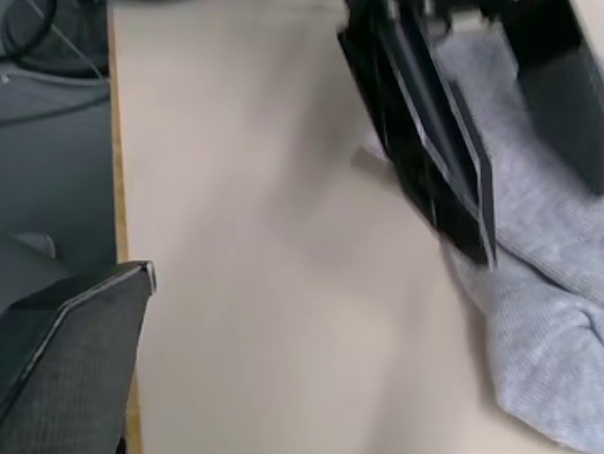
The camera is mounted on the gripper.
- Tell me how much more distant point (501, 99) is than point (518, 302).
- 1.6 in
- What distance separates point (461, 401) from the camera?
- 7.4 in
- What distance is point (486, 219) from the camera at?
- 6.9 in
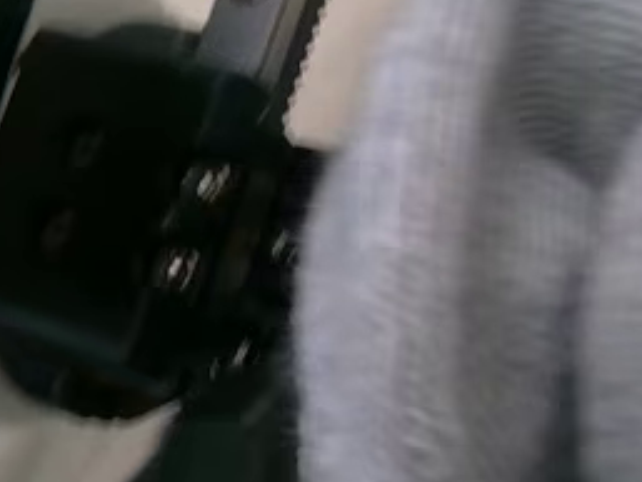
- Tell me how much more distant point (173, 101) is than point (388, 253).
- 1.1 in
- What distance separates point (383, 473) from the camera?
- 2.5 in
- What distance is point (28, 258) from the camera at?
- 4.1 in
